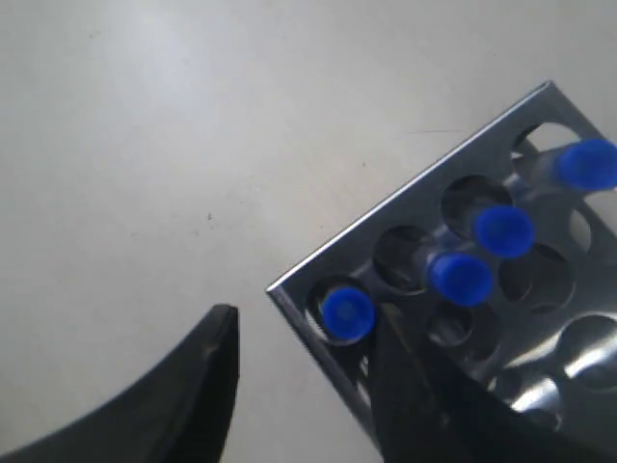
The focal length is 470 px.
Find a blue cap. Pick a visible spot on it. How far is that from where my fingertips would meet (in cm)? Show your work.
Where the fingertips would meet: at (305, 338), depth: about 12.0 cm
Blue cap: at (585, 166), depth: about 10.5 cm
Forward = object depth - fingertip depth = 10.5 - 12.0 = -1.5 cm
Right of the fingertips: about 6.2 cm
Down from the fingertips: about -4.2 cm
Distance = sqrt(forward^2 + right^2 + down^2) = sqrt((-1.5)^2 + 6.2^2 + (-4.2)^2) = 7.6 cm
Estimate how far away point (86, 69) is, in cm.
25.4
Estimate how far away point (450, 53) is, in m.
0.23
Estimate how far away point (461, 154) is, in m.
0.14
